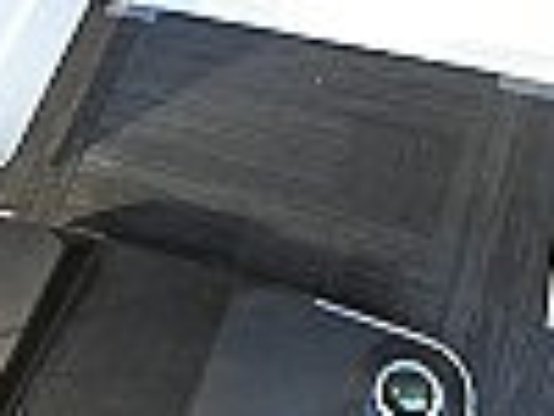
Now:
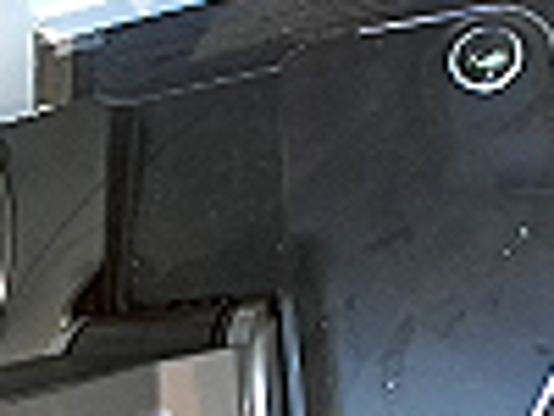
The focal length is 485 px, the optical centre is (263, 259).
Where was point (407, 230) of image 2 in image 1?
out of view
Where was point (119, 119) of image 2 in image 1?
[72, 257]
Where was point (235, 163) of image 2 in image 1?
[159, 356]
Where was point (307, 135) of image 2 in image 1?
[229, 378]
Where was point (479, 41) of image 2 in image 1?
[408, 379]
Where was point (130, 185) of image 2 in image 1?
[53, 327]
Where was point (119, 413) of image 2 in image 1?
out of view
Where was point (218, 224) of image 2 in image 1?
[116, 413]
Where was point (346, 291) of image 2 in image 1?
out of view
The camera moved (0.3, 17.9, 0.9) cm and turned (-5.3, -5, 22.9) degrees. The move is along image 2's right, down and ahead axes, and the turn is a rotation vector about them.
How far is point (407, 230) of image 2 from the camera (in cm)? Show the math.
In image 1: out of view, so can't triangulate
Depth ≈ 40.3 cm
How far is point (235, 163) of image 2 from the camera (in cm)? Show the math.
In image 1: (159, 356)
Lens distortion: small
Without the rotation = (159, 356) rotated by (5.3, 5, -22.9) degrees = (239, 334)
Shift in y = 334 - 163 = 171 px
Pixels from centre = 334 - 259 = 75 px
Depth = (focal length · move down - pixels from centre · move ahead) / shift = (485 · 17.9 - 75 · 0.9) / 171 = (8681.5 - 67.5) / 171 = 8614 / 171 = 50.4 cm
